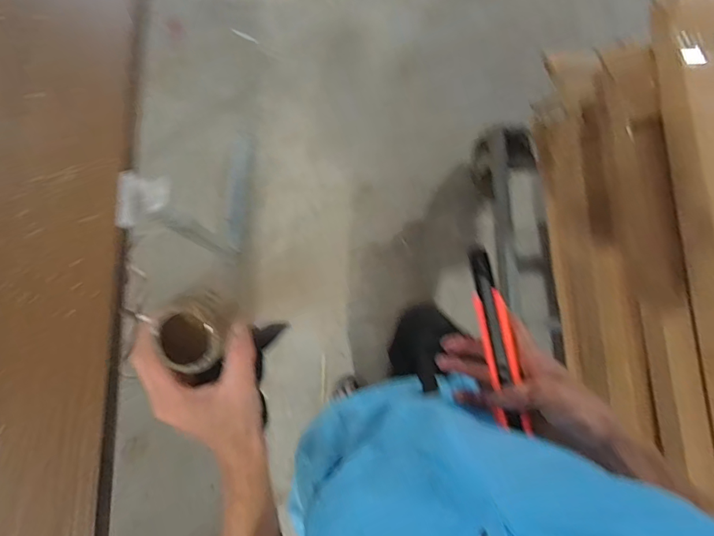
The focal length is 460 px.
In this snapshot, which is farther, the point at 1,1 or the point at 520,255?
the point at 520,255

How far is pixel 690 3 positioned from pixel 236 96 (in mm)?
1193

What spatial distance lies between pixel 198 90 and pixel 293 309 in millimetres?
785

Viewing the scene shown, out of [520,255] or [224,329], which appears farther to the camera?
[520,255]

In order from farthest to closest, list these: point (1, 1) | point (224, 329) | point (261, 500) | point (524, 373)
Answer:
point (1, 1)
point (524, 373)
point (261, 500)
point (224, 329)

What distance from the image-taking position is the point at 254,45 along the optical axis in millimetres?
1558

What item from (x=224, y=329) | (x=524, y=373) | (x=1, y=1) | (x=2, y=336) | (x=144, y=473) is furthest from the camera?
(x=144, y=473)

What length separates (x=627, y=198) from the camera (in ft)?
2.875

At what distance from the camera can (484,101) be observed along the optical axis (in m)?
1.382

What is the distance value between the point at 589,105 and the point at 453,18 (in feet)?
2.387

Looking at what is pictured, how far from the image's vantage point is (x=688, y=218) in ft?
2.501

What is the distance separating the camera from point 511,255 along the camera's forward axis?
119.6cm

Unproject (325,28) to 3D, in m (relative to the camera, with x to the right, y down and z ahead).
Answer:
(-0.113, -0.860, 1.581)

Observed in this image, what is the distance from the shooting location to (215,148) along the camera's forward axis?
4.702 feet

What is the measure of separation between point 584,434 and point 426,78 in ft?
4.352

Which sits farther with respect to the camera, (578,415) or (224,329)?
(578,415)

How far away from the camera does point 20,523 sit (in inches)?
21.49

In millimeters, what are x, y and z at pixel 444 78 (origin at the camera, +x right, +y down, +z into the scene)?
(279, -610, 1457)

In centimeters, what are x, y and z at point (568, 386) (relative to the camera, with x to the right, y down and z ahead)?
(18.1, 10.1, 42.0)

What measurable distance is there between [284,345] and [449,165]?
753mm

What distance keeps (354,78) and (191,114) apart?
0.551m

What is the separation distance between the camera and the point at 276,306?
1430mm

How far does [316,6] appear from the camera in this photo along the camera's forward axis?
64.30 inches
